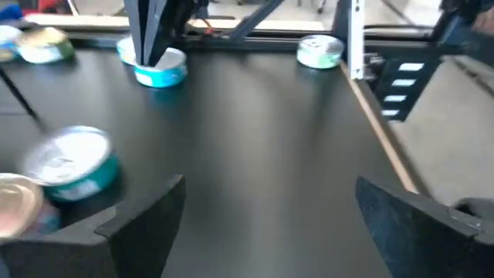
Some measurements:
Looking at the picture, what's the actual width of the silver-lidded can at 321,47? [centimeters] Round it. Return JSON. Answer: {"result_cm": 8}
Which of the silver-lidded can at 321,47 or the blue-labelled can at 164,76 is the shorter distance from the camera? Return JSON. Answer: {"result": "blue-labelled can"}
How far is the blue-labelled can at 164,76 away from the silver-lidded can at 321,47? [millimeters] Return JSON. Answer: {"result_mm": 290}
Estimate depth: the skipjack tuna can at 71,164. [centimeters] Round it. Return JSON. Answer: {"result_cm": 25}
